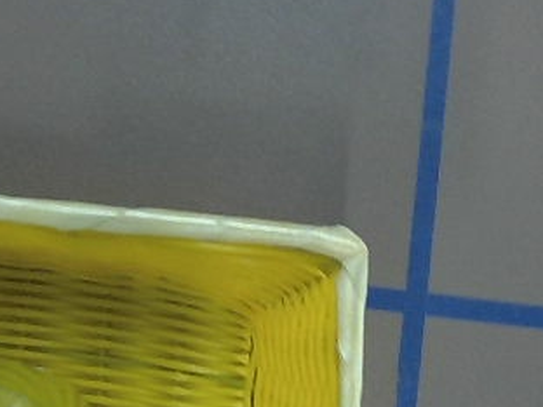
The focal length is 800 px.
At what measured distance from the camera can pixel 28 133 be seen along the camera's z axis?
35.8 centimetres

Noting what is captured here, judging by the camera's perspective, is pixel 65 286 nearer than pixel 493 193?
Yes

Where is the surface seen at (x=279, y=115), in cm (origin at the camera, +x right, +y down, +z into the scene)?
(0.4, -4.0, 36.5)

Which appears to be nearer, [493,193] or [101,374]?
[101,374]

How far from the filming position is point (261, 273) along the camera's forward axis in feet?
1.00

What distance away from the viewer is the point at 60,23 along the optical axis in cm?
36.4

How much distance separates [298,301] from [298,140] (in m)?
0.09

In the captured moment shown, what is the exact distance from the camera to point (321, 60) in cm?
36.8

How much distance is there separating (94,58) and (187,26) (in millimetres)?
44

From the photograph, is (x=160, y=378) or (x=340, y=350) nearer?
(x=340, y=350)

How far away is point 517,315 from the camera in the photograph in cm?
36.1

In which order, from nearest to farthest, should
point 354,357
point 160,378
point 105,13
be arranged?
point 354,357 < point 160,378 < point 105,13

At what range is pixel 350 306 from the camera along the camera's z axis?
0.28 m

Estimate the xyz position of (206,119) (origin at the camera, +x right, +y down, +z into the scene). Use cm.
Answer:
(-2.9, -3.8, 36.3)

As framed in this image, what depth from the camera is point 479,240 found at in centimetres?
36.4

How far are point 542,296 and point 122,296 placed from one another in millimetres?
188

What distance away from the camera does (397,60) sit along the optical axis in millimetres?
370

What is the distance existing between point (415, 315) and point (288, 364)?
0.08 m

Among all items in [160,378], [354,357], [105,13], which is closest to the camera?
[354,357]

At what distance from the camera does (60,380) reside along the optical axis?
338 mm

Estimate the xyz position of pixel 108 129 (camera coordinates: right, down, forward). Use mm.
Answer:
(-73, -33, 360)

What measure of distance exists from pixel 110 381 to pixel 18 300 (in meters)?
0.05

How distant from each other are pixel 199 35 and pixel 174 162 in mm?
59
